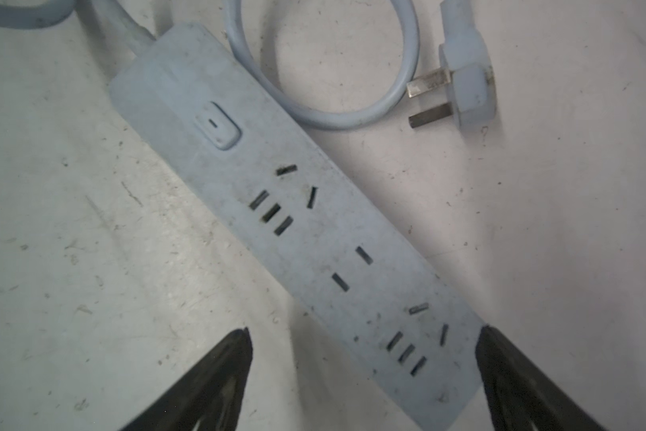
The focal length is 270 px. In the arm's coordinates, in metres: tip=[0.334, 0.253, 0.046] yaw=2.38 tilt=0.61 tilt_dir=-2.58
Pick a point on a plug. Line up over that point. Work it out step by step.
Plug: pixel (464, 75)
Spot straight below the gripper: (362, 340)
Error right in the image ≈ 0.040 m
Error up in the image ≈ 0.096 m
Image right, in the arm's axes = (cos(yaw), sin(yaw)) = (cos(2.38), sin(2.38)) = (-0.724, 0.690)
Image up, in the arm's axes = (-sin(yaw), cos(yaw)) = (-0.690, -0.724)
Move = error right × image right + error up × image up = 0.040 × (-0.724, 0.690) + 0.096 × (-0.690, -0.724) = (-0.095, -0.042) m
Goal = tip + move = (0.334, 0.253) + (-0.095, -0.042) = (0.239, 0.211) m
Length of the move = √((-0.095)² + (-0.042)²) = 0.104 m
Lined up before moving (within 0.02 m)? 0.104 ≥ 0.02, so no
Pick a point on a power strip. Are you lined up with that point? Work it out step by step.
Power strip: pixel (193, 103)
Spot straight below the gripper: (362, 340)
Error right in the image ≈ -0.063 m
Error up in the image ≈ 0.081 m
Image right, in the arm's axes = (cos(yaw), sin(yaw)) = (cos(2.38), sin(2.38)) = (-0.724, 0.690)
Image up, in the arm's axes = (-sin(yaw), cos(yaw)) = (-0.690, -0.724)
Move = error right × image right + error up × image up = -0.063 × (-0.724, 0.690) + 0.081 × (-0.690, -0.724) = (-0.010, -0.102) m
Goal = tip + move = (0.334, 0.253) + (-0.010, -0.102) = (0.324, 0.151) m
Length of the move = √((-0.010)² + (-0.102)²) = 0.102 m
Lined up (within 0.02 m)? 0.102 ≥ 0.02, so no
